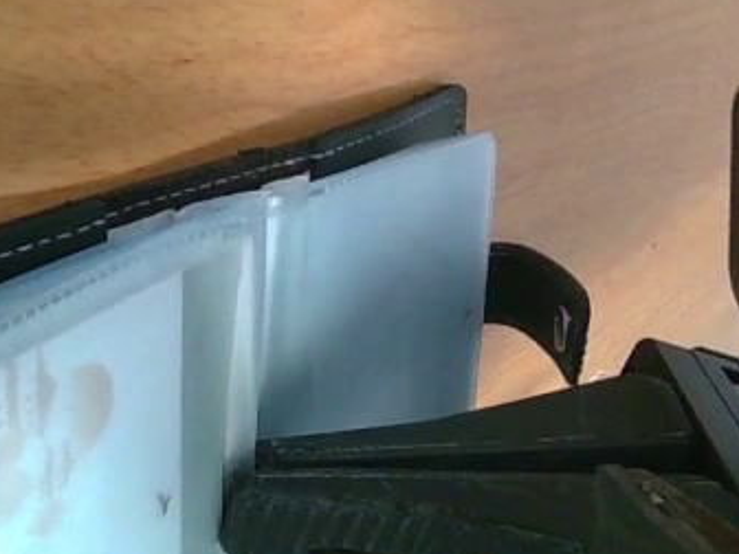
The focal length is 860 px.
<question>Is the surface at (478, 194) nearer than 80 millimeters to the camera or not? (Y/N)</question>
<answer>N</answer>
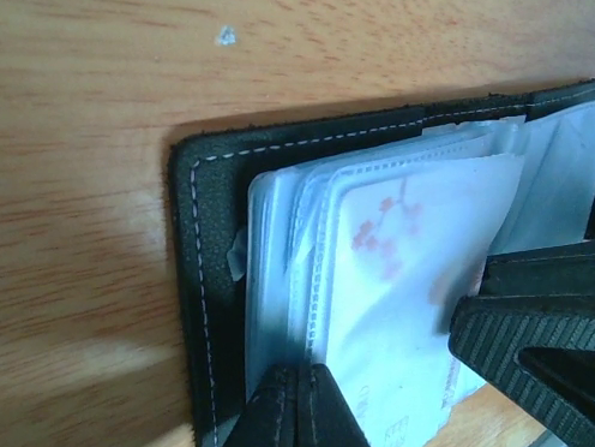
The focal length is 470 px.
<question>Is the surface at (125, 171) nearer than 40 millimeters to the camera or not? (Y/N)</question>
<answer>N</answer>
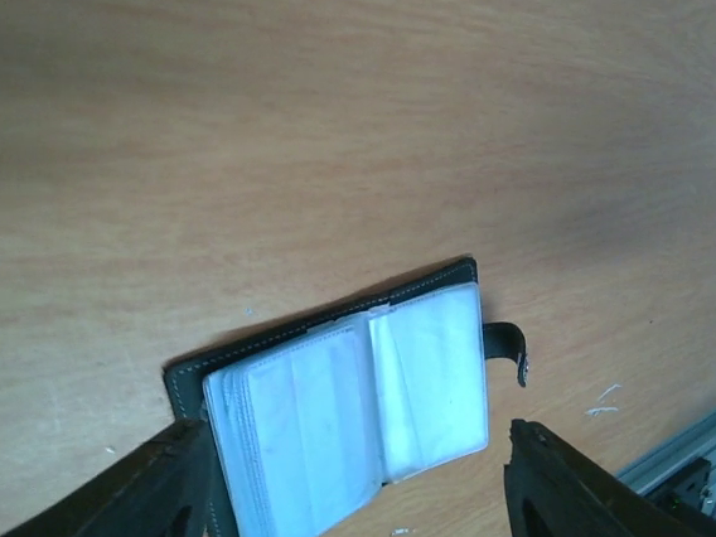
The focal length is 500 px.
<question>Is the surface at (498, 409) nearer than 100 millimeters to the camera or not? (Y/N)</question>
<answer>N</answer>
